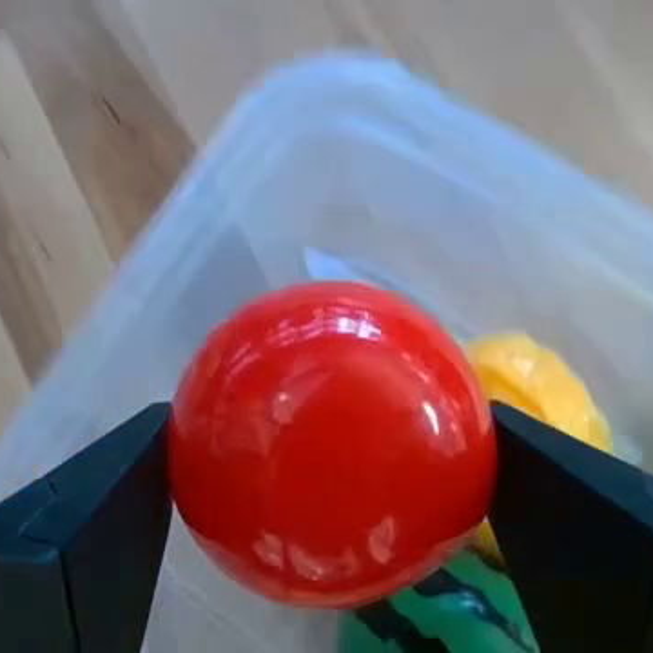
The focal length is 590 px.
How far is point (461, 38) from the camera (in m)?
0.203
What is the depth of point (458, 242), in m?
0.194
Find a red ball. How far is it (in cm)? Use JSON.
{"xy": [332, 441], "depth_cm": 8.4}
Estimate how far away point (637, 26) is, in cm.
19.9
